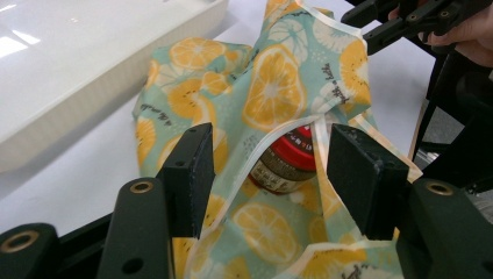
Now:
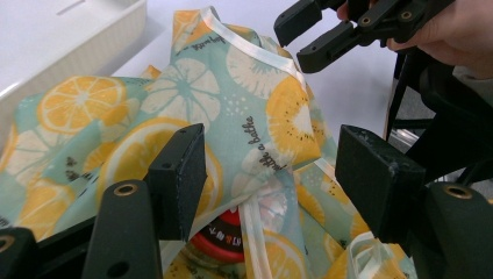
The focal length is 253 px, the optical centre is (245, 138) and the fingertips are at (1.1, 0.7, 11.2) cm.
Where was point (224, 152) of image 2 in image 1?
[308, 83]
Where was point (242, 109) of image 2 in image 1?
[322, 58]
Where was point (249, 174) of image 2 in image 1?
[324, 99]
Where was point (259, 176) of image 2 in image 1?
[330, 102]
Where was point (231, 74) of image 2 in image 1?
[316, 37]
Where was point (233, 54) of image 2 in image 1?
[317, 24]
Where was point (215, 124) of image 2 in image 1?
[304, 64]
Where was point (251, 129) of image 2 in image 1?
[328, 71]
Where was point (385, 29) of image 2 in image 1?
[427, 24]
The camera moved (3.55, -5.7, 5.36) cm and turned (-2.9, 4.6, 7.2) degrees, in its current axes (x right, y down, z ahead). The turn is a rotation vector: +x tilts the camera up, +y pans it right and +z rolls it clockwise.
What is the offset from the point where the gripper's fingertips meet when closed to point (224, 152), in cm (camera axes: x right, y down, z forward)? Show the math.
Same point in image 1: (308, 83)
Lens distortion: small
With the camera's turn undone = (308, 83) rotated by (2.9, -4.6, -7.2) degrees = (279, 64)
Shift in y = 64 − 152 = -88 px
Pixels from centre = 64 − 138 = -74 px
Depth = (focal length × move down − pixels from centre × move ahead) ÷ shift = (253 × (-5.7) − (-74) × 5.36) ÷ (-88) = (-1442.1 − (-396.64)) ÷ (-88) = -1045.46 ÷ (-88) = 11.9 cm
Right of the camera = (x − centre x) × depth ÷ focal length = (224 − 245) × 11.9 ÷ 253 = -1.0 cm
Down from the camera = (y − centre y) × depth ÷ focal length = (152 − 138) × 11.9 ÷ 253 = 0.7 cm
Offset = (right, down, depth) − fingertips = (-1.0, 0.7, 11.9) − (1.1, 0.7, 11.2) = (-2.1, 0.0, 0.7) cm
Between the fingers? maybe
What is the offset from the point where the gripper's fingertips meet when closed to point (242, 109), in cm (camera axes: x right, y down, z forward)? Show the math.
Same point in image 1: (322, 58)
Lens distortion: small
With the camera's turn undone = (322, 58) rotated by (2.9, -4.6, -7.2) degrees = (290, 38)
Shift in y = 38 − 109 = -71 px
Pixels from centre = 38 − 138 = -100 px
Depth = (focal length × move down − pixels from centre × move ahead) ÷ shift = (253 × (-5.7) − (-100) × 5.36) ÷ (-71) = (-1442.1 − (-536)) ÷ (-71) = -906.1 ÷ (-71) = 12.8 cm
Right of the camera = (x − centre x) × depth ÷ focal length = (242 − 245) × 12.8 ÷ 253 = -0.2 cm
Down from the camera = (y − centre y) × depth ÷ focal length = (109 − 138) × 12.8 ÷ 253 = -1.5 cm
Offset = (right, down, depth) − fingertips = (-0.2, -1.5, 12.8) − (1.1, 0.7, 11.2) = (-1.3, -2.2, 1.6) cm
Between the fingers? no
